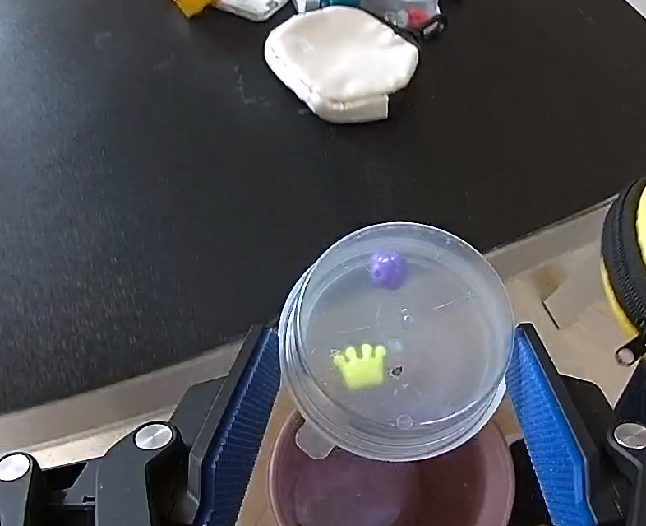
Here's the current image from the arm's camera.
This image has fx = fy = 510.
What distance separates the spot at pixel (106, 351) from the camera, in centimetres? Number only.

18.0

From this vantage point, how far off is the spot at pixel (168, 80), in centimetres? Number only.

25.4

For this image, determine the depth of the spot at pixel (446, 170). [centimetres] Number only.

24.1

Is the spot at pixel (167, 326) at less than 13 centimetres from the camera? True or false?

false

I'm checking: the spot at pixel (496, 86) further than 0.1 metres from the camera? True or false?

true

